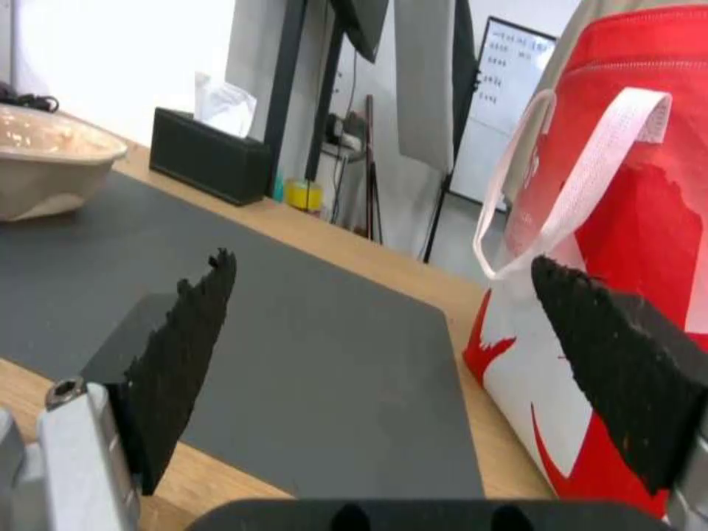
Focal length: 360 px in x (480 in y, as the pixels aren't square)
Operator: Work out how far point [60, 251] is from the camera's viewpoint. Use centimetres. A rough figure will do.
Robot: 38 centimeters
Operator: What distance separates point [558, 390] from the camera? Use centimetres. A rough figure will do.
Robot: 31 centimeters
Operator: Along the viewing direction, how far away is point [430, 37]? Use centimetres. A rough figure will do.
Robot: 160 centimeters
Operator: Which object has the greater depth, point [131, 122] or point [197, 103]?
Robot: point [131, 122]
Operator: Range to point [73, 35]? Use centimetres. A rough figure will do.
Robot: 87 centimeters
Operator: Not the pixel distance, the real one: how far is point [131, 122] from point [430, 37]? Use centimetres. A rough figure will do.
Robot: 125 centimeters
Operator: Give the depth of point [388, 79] relative to the camera. Use centimetres. A rough figure will do.
Robot: 283 centimeters
